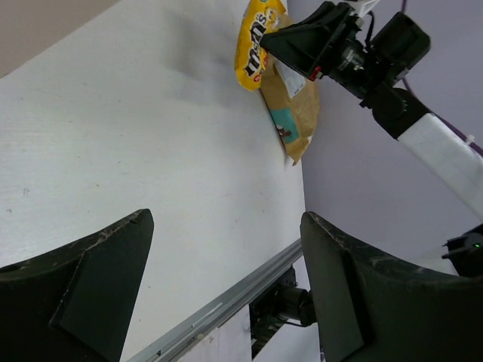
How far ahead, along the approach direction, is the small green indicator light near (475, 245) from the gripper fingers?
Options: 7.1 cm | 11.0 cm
11.0 cm
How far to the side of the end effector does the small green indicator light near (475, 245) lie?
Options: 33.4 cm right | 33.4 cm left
33.4 cm right
